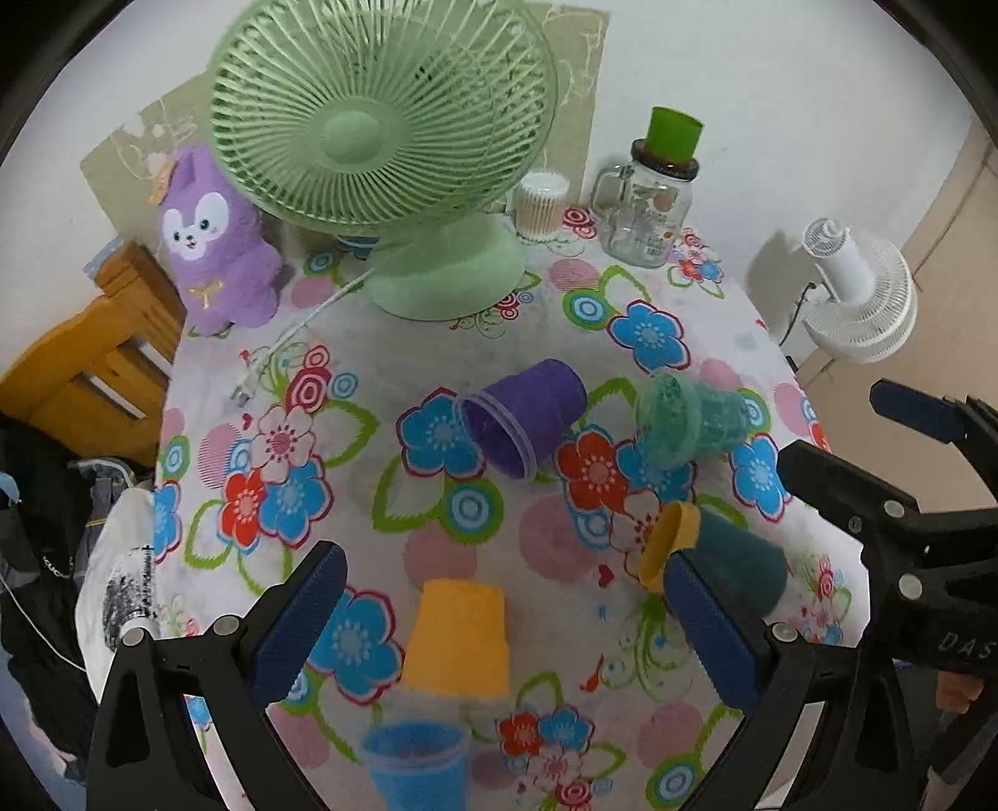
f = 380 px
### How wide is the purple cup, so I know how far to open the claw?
approximately 0.061 m

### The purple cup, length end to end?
approximately 0.088 m

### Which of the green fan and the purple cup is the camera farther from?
the purple cup

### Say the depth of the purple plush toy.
approximately 0.279 m

